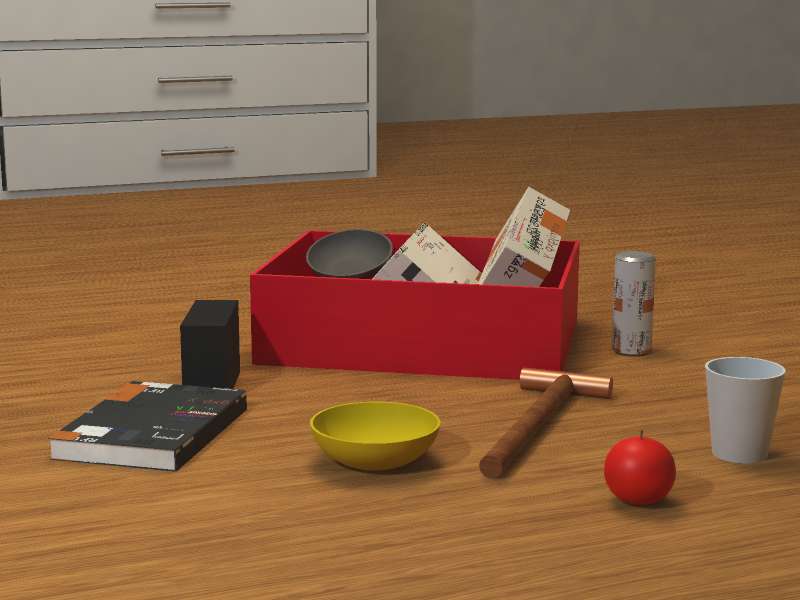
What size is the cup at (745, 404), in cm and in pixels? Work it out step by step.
Physical size ≈ 11.8 cm
Edges: (745, 357), (745, 462)
Apparent size = 462 - 357 = 105 px
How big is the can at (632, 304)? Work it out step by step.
Physical size ≈ 14.0 cm
Edges: (631, 356), (635, 251)
Apparent size = √((635 - 631)² + (356 - 251)²) = 105 px
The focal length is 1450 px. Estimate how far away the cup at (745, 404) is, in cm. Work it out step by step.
Distance = focal length · physical size / apparent size = 1450 · 11.8 / 105 = 163.0 cm
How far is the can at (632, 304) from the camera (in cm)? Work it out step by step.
Distance = focal length · physical size / apparent size = 1450 · 14.0 / 105 = 193.3 cm
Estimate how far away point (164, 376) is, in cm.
183.4
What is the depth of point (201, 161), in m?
3.210
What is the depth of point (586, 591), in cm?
123.0
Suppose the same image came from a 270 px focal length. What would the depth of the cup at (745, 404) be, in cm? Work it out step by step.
Distance = focal length · physical size / apparent size = 270 · 11.8 / 105 = 30.3 cm
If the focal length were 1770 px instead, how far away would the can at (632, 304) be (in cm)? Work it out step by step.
Distance = focal length · physical size / apparent size = 1770 · 14.0 / 105 = 236.0 cm
